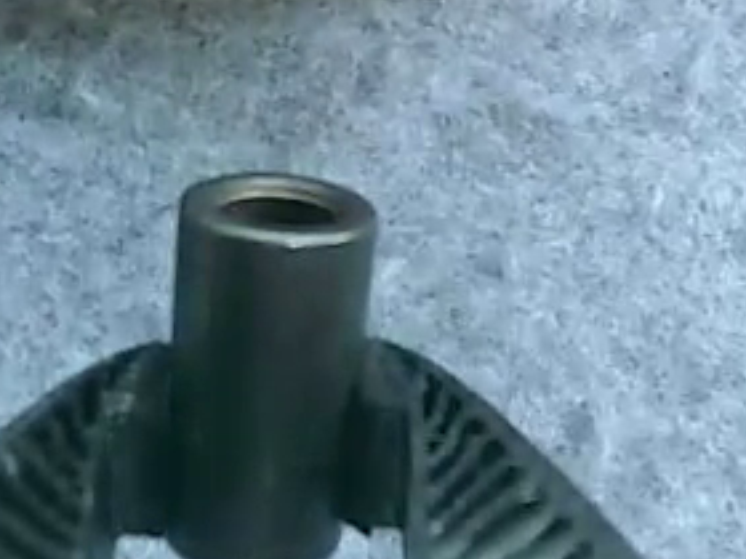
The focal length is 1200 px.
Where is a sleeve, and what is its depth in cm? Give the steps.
Location: (270, 347)
Edges: (170, 370), (354, 381)
Apparent size = √((354 - 170)² + (381 - 370)²) = 184 px
Actual size ≈ 1.8 cm
Distance = focal length · actual size / apparent size = 1200 · 1.8 / 184 = 11.7 cm
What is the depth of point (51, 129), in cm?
21.1
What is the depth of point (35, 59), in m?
0.216
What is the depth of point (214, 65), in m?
0.218
